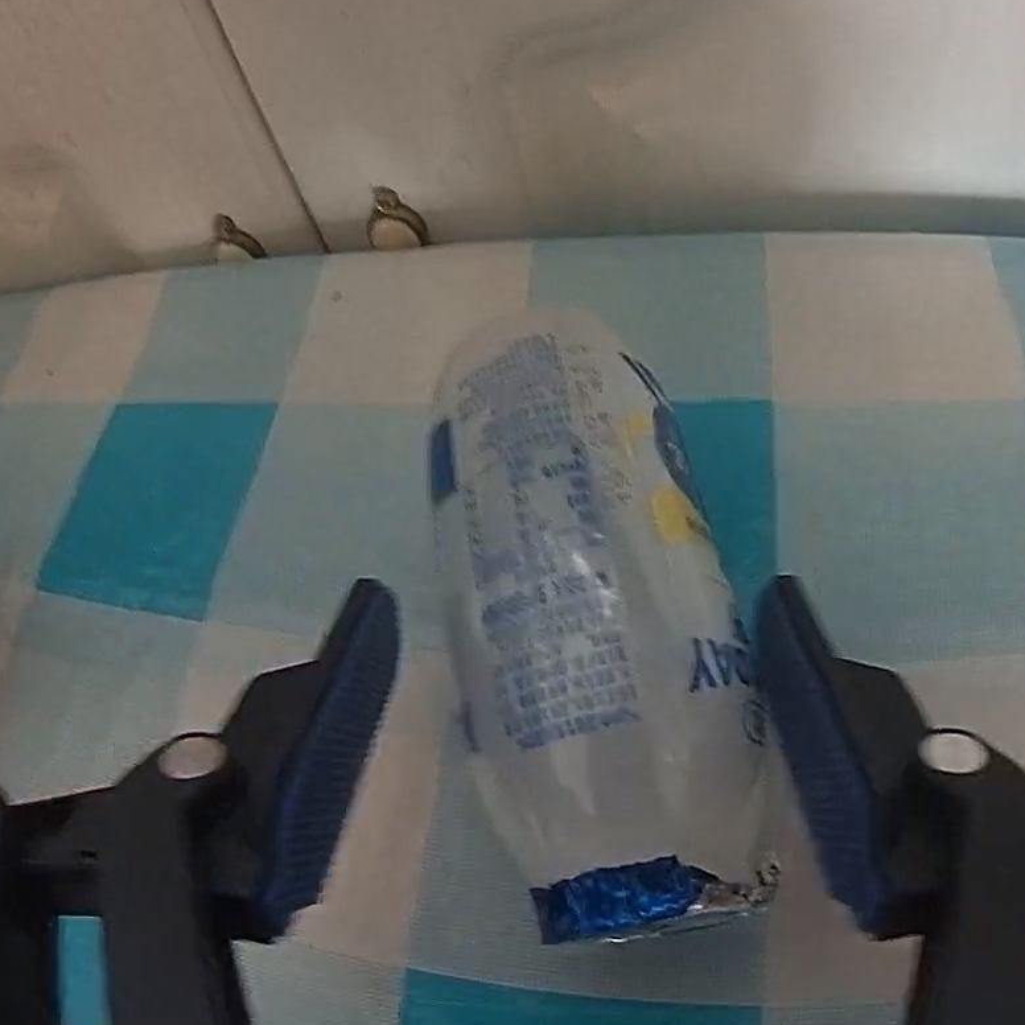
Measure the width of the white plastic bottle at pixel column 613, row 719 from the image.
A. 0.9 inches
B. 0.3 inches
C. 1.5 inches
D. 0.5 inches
C
